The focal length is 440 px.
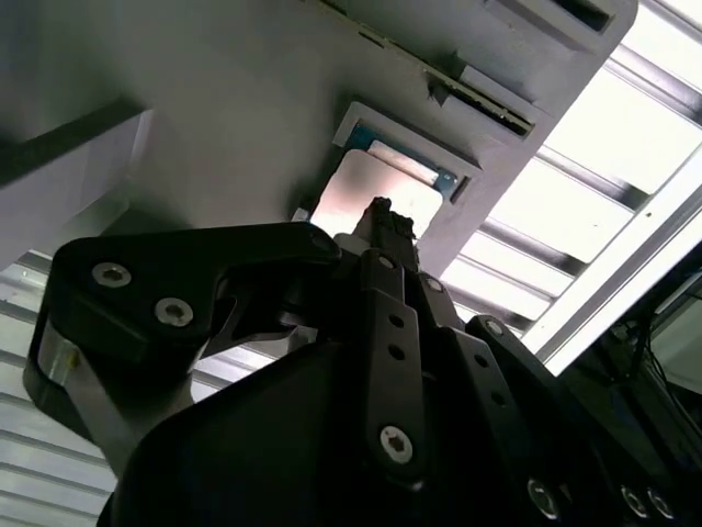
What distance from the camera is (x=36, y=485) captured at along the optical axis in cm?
32.6

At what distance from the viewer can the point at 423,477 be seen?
60 millimetres

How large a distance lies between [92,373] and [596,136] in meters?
0.190

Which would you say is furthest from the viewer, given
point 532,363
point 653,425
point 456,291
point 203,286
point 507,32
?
point 653,425

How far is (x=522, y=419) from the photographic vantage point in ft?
0.265

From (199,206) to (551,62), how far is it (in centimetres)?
15.1

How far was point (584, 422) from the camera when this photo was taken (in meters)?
0.093

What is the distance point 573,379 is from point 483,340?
59.38 inches

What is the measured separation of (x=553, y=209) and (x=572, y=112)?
0.042 m

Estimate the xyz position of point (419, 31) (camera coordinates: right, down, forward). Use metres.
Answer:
(0.025, -0.081, 0.152)

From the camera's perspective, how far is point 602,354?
1.008 metres

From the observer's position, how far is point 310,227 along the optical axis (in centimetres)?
11.6

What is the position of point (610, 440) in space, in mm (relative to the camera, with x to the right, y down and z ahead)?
(55, 38, 90)

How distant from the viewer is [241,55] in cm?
15.9

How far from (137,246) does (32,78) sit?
0.135 metres

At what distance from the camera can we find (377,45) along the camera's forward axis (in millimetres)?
144

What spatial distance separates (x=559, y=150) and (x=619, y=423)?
1.731 metres

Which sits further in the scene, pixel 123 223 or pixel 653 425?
pixel 653 425

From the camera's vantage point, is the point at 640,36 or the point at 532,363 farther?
the point at 640,36

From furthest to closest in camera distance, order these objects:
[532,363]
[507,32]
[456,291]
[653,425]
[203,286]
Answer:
[653,425]
[456,291]
[507,32]
[532,363]
[203,286]

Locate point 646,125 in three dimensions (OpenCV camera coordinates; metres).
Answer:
(0.119, -0.054, 0.173)

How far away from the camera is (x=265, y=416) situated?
0.066 m

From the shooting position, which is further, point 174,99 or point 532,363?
point 174,99
